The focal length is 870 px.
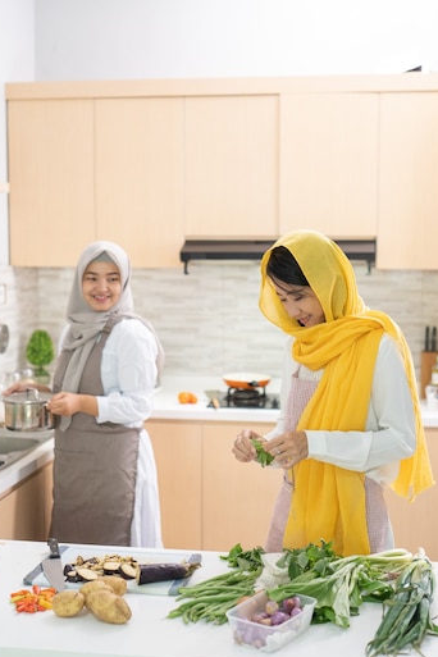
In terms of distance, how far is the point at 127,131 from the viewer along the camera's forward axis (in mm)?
4040

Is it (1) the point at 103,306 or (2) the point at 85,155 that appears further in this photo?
(2) the point at 85,155

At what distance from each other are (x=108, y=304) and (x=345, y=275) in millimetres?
1173

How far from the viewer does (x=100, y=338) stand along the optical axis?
3.17 metres

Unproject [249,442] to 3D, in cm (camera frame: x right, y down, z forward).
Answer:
(8, 29, 218)

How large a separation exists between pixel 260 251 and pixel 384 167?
68 cm

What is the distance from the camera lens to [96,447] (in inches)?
124

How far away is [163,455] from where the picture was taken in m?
3.89

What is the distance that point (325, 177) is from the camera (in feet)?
12.9

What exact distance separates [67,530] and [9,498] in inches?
10.5

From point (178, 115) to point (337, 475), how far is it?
2.30 meters

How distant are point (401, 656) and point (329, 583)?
235 mm

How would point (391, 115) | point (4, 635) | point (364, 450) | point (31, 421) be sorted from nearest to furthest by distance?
point (4, 635)
point (364, 450)
point (31, 421)
point (391, 115)

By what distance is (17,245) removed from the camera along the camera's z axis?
4181 mm

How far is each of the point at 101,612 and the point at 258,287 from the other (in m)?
2.84

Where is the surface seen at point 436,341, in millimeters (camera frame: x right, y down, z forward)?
(1052, 62, 4183)

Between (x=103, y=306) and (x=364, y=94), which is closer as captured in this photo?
(x=103, y=306)

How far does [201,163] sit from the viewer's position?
13.2 feet

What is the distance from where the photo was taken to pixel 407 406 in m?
2.17

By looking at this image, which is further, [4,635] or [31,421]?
[31,421]

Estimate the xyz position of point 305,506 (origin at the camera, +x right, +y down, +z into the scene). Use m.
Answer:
(0.23, 0.46, 2.26)

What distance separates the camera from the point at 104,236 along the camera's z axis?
4.12 m

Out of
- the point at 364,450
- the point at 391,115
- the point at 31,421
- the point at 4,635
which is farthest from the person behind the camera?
the point at 391,115
